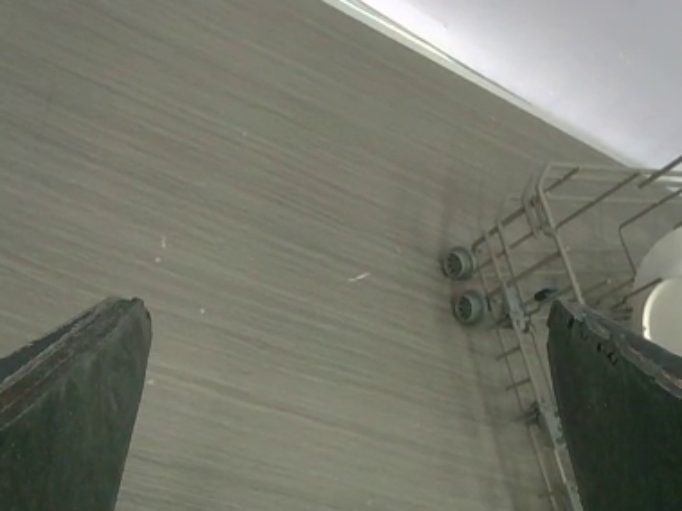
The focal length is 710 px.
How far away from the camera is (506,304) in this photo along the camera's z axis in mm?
660

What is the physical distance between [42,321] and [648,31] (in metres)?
0.726

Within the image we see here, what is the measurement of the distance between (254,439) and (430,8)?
557 mm

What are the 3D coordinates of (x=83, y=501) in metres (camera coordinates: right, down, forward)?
(-0.041, 0.039, 0.115)

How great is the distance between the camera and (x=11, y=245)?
537 millimetres

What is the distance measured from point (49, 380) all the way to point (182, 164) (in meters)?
0.551

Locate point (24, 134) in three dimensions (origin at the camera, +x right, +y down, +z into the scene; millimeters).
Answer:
(-257, -99, 576)

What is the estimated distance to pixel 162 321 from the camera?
1.850 ft

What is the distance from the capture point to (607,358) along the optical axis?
0.377 feet

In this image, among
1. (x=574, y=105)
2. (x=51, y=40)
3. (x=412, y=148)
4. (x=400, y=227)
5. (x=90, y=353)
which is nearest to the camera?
(x=90, y=353)

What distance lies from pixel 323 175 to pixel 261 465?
0.937 feet

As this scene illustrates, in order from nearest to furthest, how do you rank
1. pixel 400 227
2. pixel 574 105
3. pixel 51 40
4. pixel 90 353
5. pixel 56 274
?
pixel 90 353 → pixel 56 274 → pixel 51 40 → pixel 400 227 → pixel 574 105

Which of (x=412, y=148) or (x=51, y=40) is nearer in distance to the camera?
(x=51, y=40)

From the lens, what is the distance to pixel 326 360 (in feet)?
2.041

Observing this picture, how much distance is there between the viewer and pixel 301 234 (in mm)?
663

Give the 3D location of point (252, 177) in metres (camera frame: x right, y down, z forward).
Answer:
(-0.082, -0.074, 0.663)

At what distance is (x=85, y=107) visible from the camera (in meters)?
0.612

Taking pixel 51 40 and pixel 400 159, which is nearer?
pixel 51 40

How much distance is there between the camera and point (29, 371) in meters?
0.102

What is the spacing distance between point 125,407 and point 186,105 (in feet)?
1.845

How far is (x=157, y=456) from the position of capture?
0.526 m

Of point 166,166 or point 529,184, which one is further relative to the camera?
point 529,184

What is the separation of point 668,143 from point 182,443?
0.782 m
